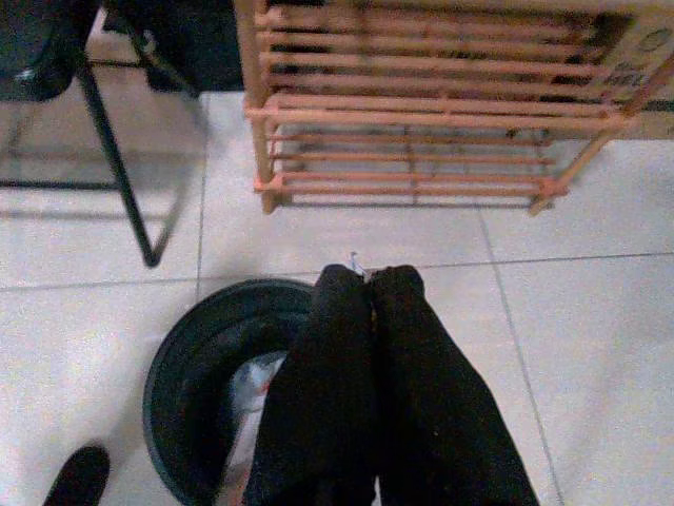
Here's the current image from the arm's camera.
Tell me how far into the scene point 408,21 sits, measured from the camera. roughly 66.8 centimetres
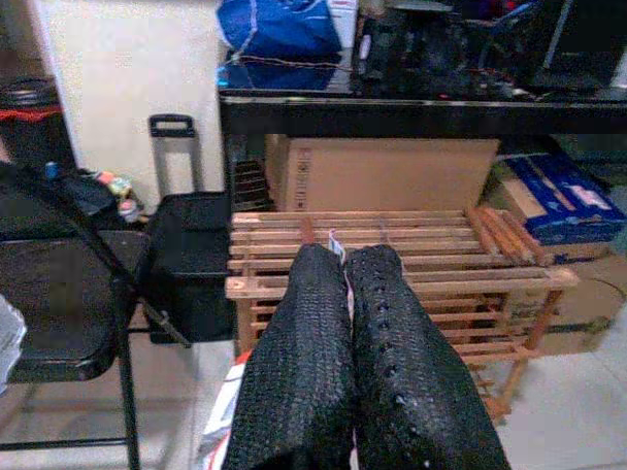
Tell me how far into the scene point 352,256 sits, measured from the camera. roughly 9.4 centimetres
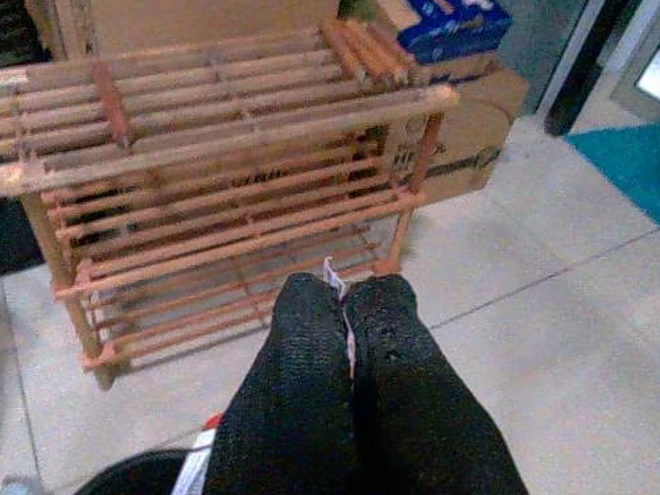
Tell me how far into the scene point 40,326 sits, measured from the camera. roughly 90.7 centimetres
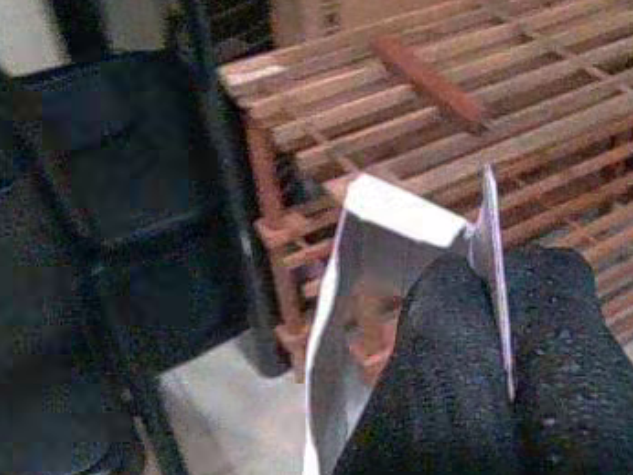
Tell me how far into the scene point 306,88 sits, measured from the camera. roughly 66.5 centimetres
